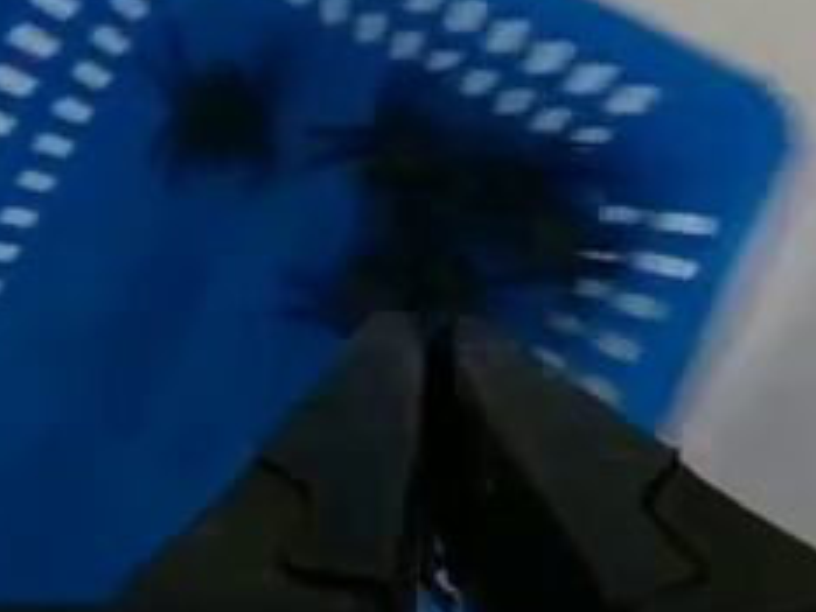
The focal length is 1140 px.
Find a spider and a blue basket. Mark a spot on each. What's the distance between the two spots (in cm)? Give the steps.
Spider: pixel (222, 99), depth ≈ 21.0 cm
Blue basket: pixel (43, 361), depth ≈ 20.9 cm
Difference across the image ≈ 5.8 cm
Depth difference = 21.0 - 20.9 = 0.1 cm
Distance = √(difference across the image² + depth difference²) = √(5.8² + 0.1²) = 5.8 cm
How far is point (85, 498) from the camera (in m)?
0.21
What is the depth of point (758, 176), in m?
0.15
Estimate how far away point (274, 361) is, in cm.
20.8
